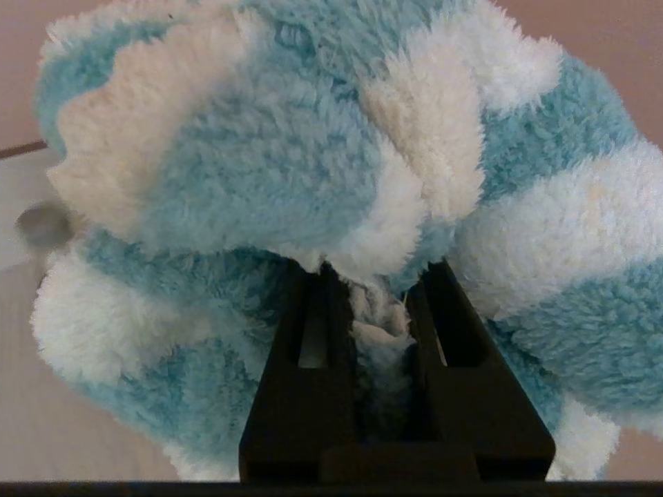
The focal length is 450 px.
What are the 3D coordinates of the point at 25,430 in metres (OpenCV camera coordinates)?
(-0.312, 0.186, 0.451)

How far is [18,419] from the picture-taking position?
45.9 centimetres

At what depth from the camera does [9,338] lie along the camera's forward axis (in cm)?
52.7

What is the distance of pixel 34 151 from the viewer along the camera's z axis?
20.75 inches

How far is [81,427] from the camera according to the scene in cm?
45.4

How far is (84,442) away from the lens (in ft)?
1.455

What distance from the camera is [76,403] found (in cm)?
47.2

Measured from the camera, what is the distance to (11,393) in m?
0.479

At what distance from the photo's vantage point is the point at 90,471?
0.422m

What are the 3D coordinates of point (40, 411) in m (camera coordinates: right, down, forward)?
(-0.307, 0.171, 0.466)
